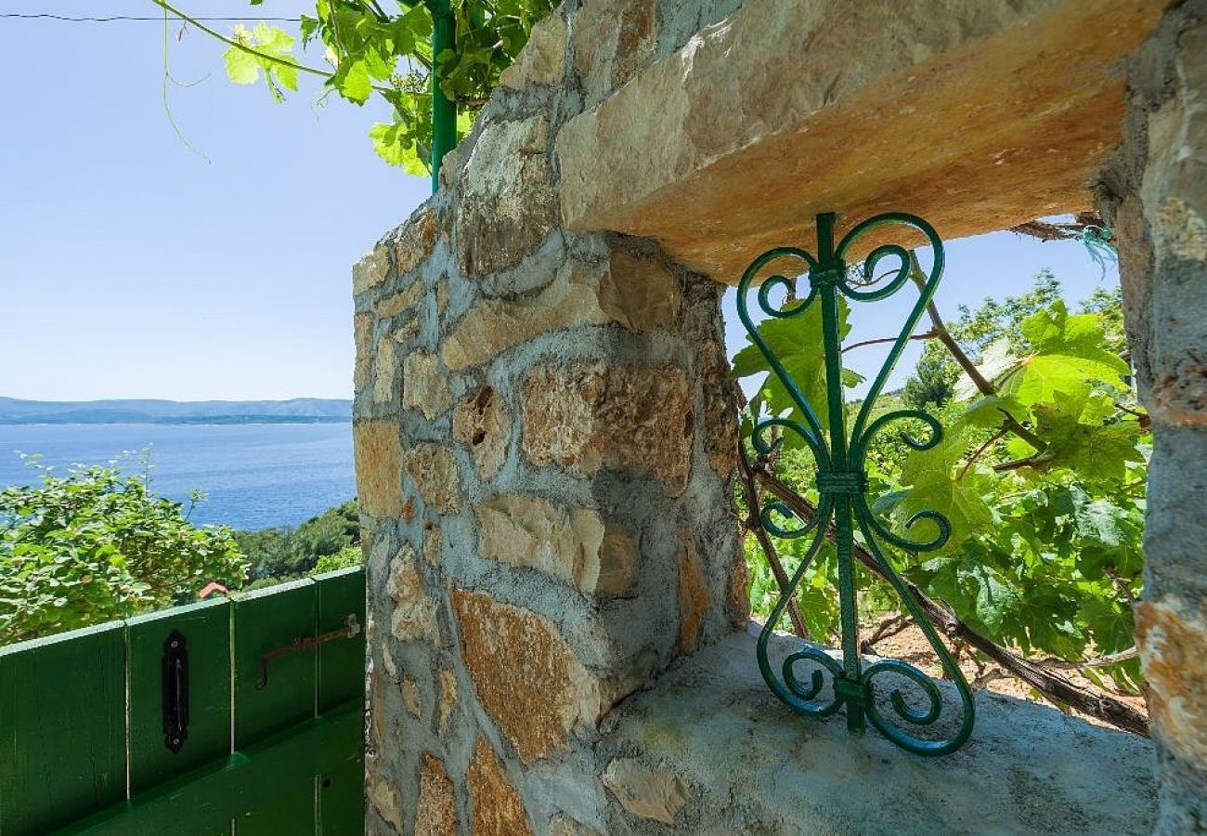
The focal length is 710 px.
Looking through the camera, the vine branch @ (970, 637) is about 952mm away.
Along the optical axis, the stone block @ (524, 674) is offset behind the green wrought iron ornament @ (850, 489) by 156mm.
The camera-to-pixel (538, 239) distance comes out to 831mm.
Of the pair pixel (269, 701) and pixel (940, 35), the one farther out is pixel (269, 701).
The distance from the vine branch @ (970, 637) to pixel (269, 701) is 1161mm.
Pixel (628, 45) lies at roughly 721mm from the camera.
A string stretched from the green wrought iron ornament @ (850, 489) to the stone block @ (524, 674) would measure 440mm.
